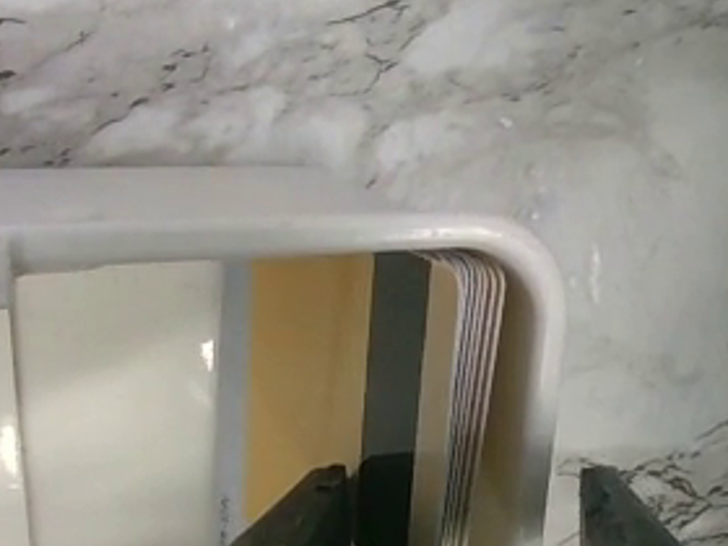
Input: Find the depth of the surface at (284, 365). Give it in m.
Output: approx. 0.180 m
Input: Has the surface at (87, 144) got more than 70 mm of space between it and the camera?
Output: yes
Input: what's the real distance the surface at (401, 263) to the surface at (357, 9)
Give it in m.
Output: approx. 0.053 m
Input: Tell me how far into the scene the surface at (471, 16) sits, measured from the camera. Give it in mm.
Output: approx. 186 mm
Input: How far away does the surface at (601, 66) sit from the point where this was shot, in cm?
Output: approx. 19.6 cm
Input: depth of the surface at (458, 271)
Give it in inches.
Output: approx. 5.5 in
